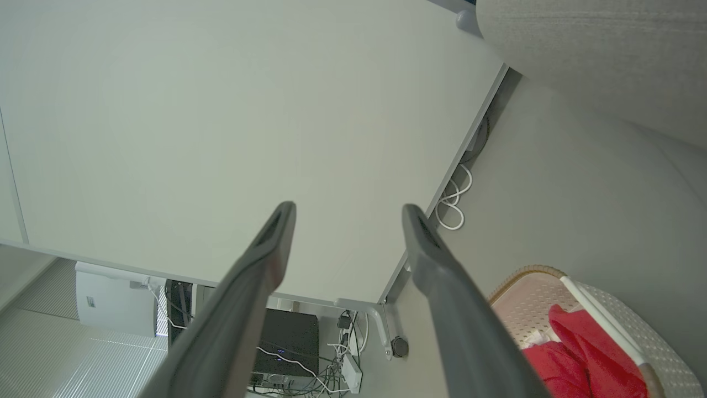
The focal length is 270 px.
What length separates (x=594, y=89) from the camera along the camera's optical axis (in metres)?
0.252

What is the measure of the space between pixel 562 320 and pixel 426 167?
0.519 m

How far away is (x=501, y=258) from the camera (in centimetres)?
63.3

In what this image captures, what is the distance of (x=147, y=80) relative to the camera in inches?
23.77

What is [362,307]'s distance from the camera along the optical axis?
103.8cm

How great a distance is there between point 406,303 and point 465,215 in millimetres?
417

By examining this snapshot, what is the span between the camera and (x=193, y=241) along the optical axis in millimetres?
834

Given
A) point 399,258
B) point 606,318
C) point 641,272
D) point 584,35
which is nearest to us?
point 584,35

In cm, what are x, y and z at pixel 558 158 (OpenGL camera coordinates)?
(43.3, 8.1, -54.9)

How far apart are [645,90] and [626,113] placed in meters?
0.098

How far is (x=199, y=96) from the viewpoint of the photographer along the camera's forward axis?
632 millimetres

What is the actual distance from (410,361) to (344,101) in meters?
0.843

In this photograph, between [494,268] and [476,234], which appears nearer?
[494,268]

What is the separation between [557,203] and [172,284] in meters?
1.228

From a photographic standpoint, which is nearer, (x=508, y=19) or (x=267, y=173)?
(x=508, y=19)

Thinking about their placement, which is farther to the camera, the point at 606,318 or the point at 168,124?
the point at 168,124

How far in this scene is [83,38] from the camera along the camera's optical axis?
0.547 m

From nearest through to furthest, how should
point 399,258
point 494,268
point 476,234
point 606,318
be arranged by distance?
point 606,318, point 494,268, point 476,234, point 399,258

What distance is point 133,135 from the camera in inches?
25.98

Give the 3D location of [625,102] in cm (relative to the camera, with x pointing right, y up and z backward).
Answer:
(25.4, 8.8, -23.5)

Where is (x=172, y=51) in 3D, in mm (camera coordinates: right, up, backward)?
(-395, 323, -581)

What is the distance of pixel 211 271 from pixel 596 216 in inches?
40.24

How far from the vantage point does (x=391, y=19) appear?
594 mm
